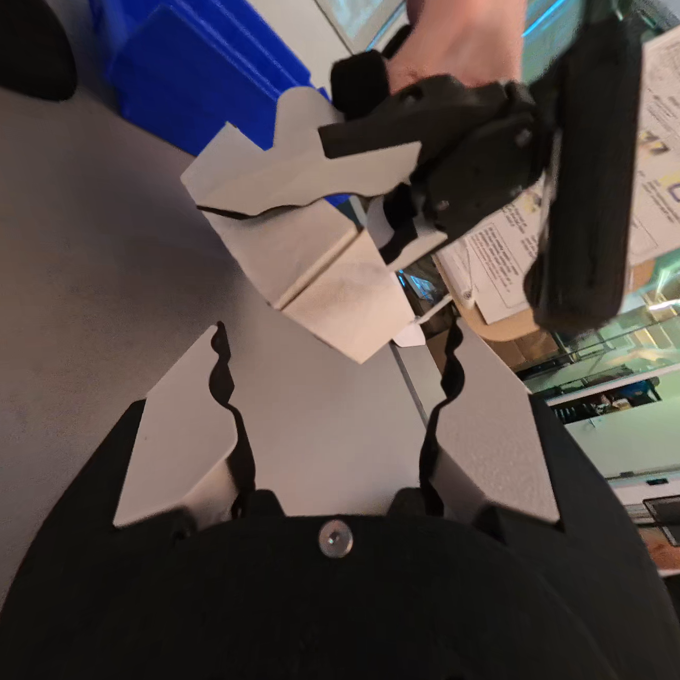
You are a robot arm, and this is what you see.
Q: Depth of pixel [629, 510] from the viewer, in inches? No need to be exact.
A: 112 inches
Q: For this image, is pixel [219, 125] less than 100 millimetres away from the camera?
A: no
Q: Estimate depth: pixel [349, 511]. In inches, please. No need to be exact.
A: 10 inches
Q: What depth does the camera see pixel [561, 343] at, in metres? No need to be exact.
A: 4.32 metres
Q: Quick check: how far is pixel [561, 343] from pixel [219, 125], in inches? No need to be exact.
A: 210 inches
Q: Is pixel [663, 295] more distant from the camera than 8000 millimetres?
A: no
